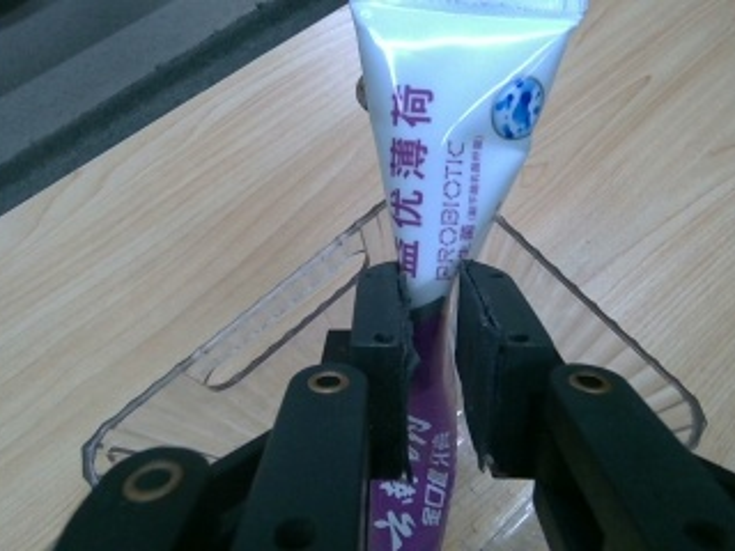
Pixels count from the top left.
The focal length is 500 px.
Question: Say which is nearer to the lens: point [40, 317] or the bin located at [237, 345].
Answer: The bin located at [237, 345]

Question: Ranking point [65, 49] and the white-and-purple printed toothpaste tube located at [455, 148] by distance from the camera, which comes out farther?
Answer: Point [65, 49]

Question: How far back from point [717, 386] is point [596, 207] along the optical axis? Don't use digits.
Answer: Forty-six millimetres

